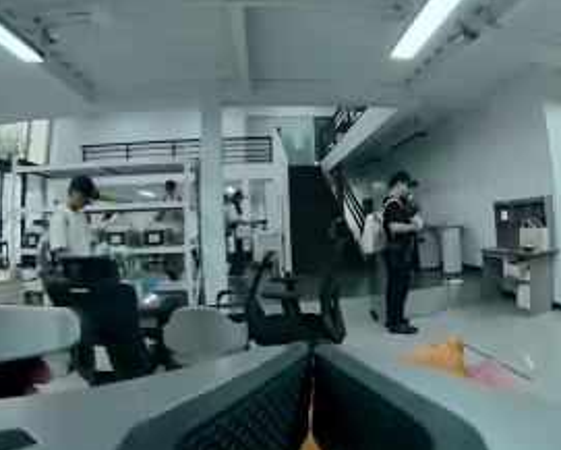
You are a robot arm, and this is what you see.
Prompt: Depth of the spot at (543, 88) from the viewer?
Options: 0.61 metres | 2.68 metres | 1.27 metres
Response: 2.68 metres

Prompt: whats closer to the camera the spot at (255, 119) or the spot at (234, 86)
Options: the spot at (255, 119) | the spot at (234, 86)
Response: the spot at (234, 86)

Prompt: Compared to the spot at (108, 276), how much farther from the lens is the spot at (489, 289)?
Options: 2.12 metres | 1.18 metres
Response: 2.12 metres

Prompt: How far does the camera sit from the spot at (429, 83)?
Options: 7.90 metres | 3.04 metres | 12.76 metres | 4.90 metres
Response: 3.04 metres

